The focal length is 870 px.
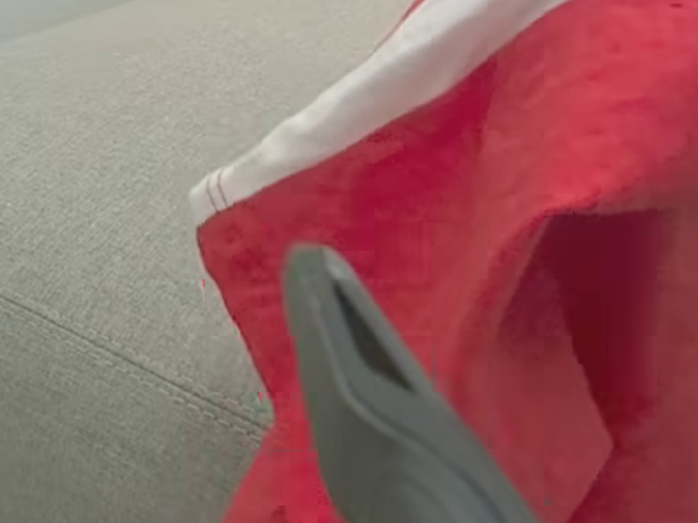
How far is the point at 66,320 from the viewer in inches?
13.70

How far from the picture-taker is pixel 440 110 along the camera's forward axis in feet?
0.695

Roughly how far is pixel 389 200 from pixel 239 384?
13.4 cm

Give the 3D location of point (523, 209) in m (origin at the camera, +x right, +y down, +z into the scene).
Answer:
(0.031, -0.010, 0.168)

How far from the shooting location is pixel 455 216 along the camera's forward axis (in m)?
0.210

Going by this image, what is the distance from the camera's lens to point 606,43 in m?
0.173

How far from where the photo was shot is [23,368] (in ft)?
1.130

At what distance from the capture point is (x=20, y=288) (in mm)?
357

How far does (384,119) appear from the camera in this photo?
0.218m

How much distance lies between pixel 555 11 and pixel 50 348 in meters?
0.243

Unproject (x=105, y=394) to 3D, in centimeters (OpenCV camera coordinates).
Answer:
(-9.6, 5.4, 33.5)

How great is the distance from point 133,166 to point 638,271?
28.2 cm

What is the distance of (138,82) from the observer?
51.4 centimetres

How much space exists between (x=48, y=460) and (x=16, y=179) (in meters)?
0.143

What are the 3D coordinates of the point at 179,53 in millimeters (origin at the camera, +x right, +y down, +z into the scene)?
(-111, -139, 563)

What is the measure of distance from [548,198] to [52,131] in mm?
345

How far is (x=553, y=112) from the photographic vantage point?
0.572ft

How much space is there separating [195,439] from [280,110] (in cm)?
23.3
